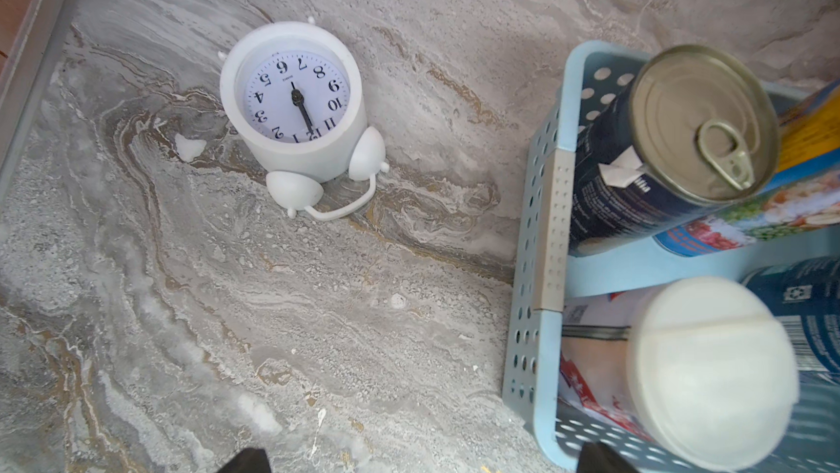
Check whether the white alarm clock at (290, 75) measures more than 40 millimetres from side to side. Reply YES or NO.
YES
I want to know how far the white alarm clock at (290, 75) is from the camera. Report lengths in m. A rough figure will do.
0.22 metres
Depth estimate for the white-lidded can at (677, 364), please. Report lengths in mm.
118 millimetres
